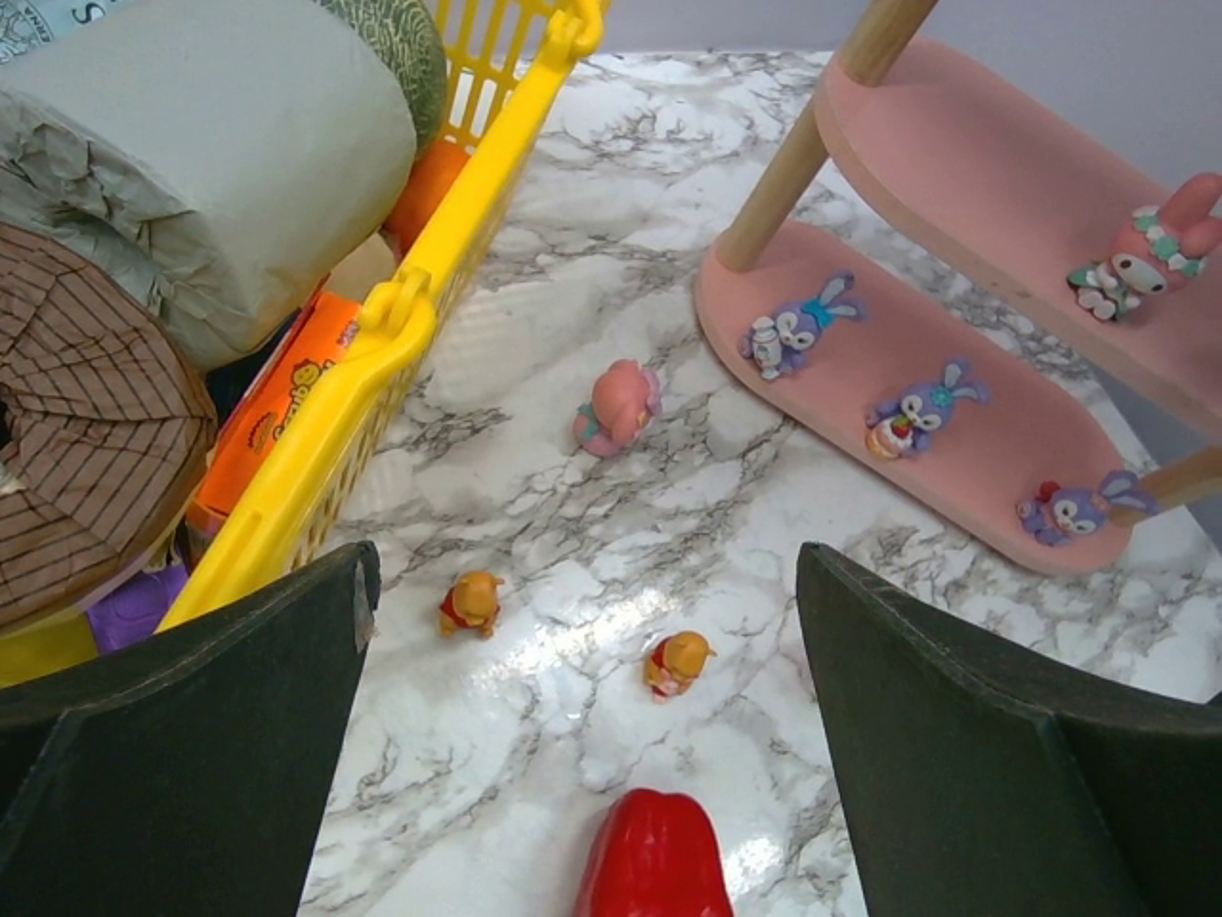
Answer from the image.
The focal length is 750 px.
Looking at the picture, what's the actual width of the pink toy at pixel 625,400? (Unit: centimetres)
3.9 centimetres

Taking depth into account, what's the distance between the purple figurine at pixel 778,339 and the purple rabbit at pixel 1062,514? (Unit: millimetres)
234 millimetres

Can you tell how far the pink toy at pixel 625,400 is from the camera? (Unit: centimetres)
45.3 centimetres

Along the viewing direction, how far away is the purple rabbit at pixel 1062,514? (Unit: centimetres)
51.5 centimetres

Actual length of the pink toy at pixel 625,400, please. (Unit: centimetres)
6.6 centimetres

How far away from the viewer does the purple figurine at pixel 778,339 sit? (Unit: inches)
19.9 inches

